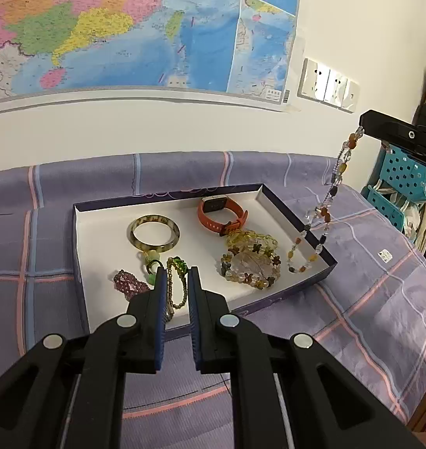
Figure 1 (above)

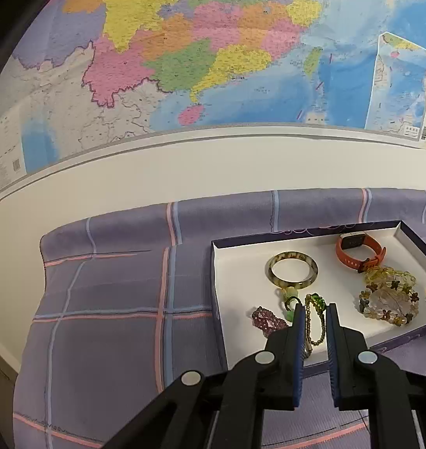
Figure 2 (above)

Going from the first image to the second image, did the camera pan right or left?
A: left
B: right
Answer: A
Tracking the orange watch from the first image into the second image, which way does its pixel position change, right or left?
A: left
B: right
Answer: B
